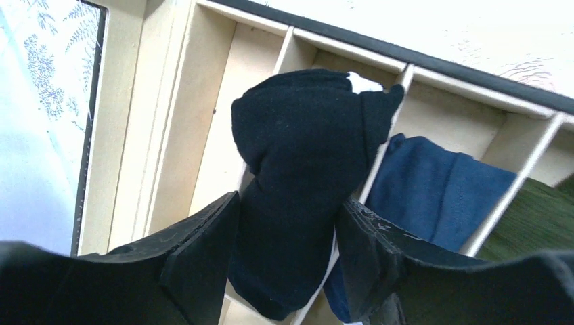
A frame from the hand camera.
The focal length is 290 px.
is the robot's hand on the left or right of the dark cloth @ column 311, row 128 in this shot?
Left.

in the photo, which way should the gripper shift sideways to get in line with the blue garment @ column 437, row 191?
Right.

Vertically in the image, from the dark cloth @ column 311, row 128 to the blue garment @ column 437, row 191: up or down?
Down.

